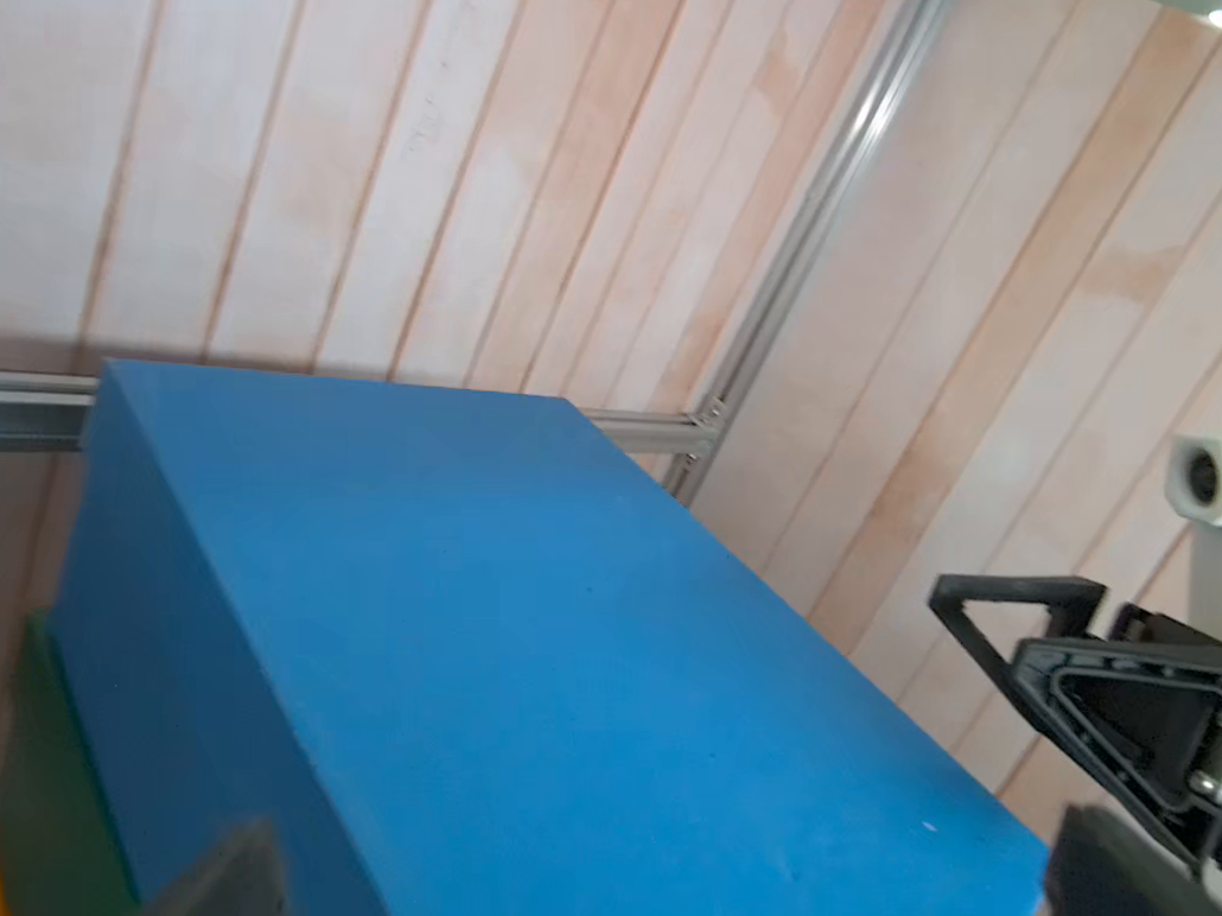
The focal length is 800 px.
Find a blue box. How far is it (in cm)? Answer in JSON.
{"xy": [645, 862], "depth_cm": 21.8}
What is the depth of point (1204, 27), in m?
0.70
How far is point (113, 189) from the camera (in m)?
0.44
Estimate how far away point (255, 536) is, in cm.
26.2
